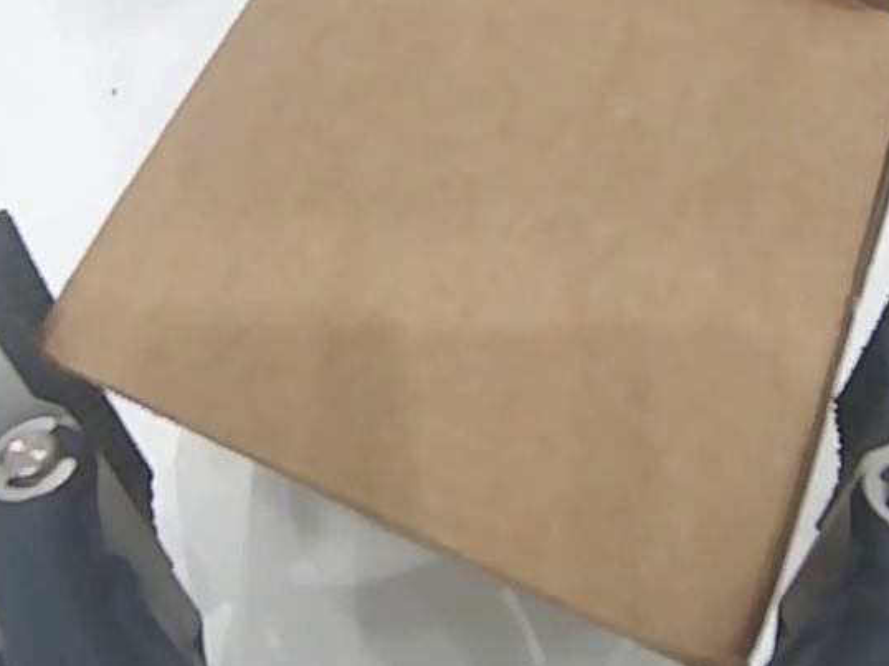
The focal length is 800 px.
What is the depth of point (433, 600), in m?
0.15
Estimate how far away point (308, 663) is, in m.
0.15
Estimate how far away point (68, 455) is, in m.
0.08
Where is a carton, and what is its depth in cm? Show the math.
Pixel: (506, 247)
Edge pixels: (233, 24), (853, 318)
Size in pixels = √((853 - 233)² + (318 - 24)²) = 686 px
True size ≈ 8.8 cm
Depth = focal length × true size / size in pixels = 800 × 8.8 / 686 = 10.3 cm
